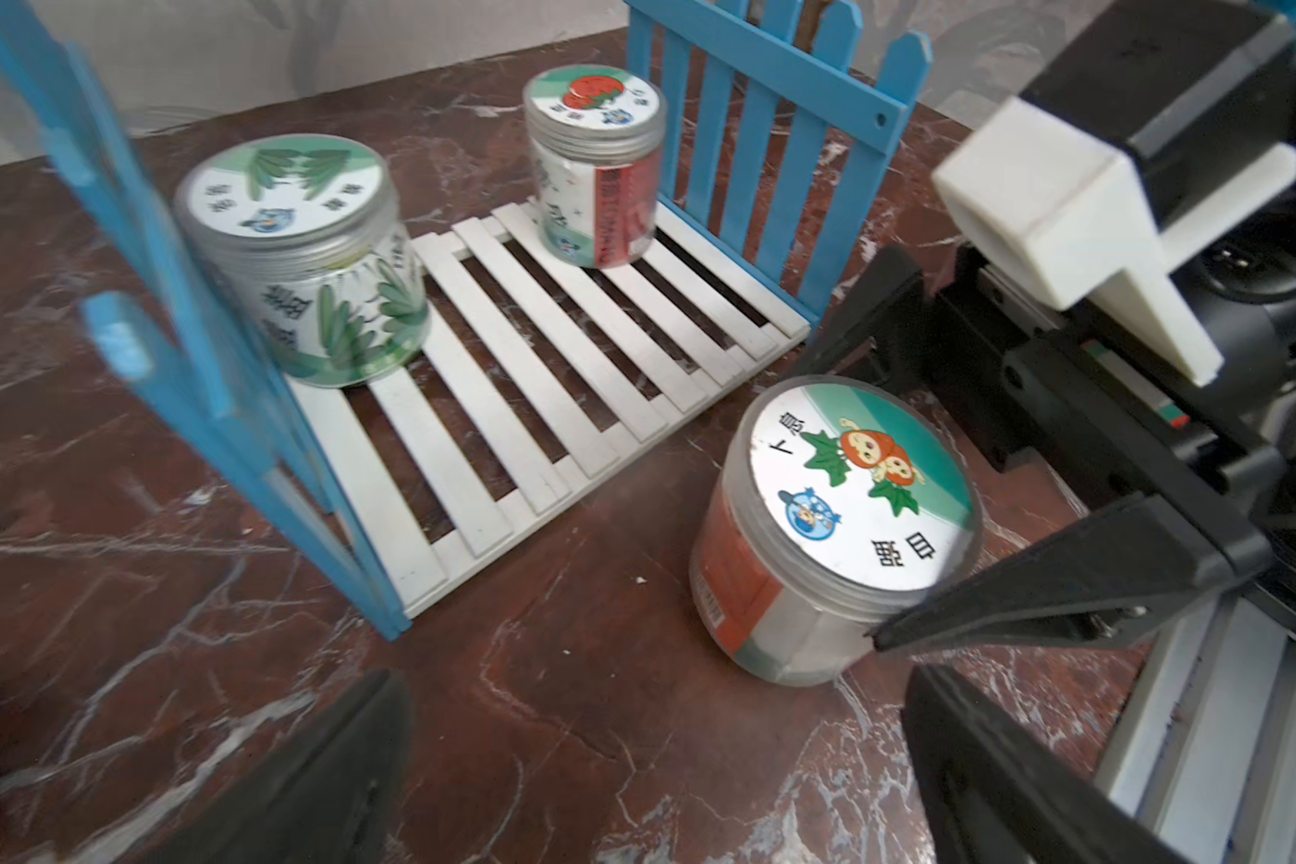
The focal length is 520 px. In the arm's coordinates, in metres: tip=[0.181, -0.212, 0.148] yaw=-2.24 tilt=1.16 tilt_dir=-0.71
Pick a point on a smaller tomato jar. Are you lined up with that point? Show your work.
Smaller tomato jar: pixel (595, 113)
Where the gripper would land if lowered vertically: (617, 780)
Error right in the image ≈ -0.031 m
Error up in the image ≈ 0.283 m
Image right, in the arm's axes = (cos(yaw), sin(yaw)) = (cos(-2.24), sin(-2.24)) = (-0.620, -0.784)
Image up, in the arm's axes = (-sin(yaw), cos(yaw)) = (0.784, -0.620)
Move = error right × image right + error up × image up = -0.031 × (-0.620, -0.784) + 0.283 × (0.784, -0.620) = (0.241, -0.151) m
Target = tip + move = (0.181, -0.212) + (0.241, -0.151) = (0.422, -0.363) m
Distance to move = √(0.241² + (-0.151)²) = 0.284 m
Lined up (within 0.02 m)? 0.284 ≥ 0.02, so no
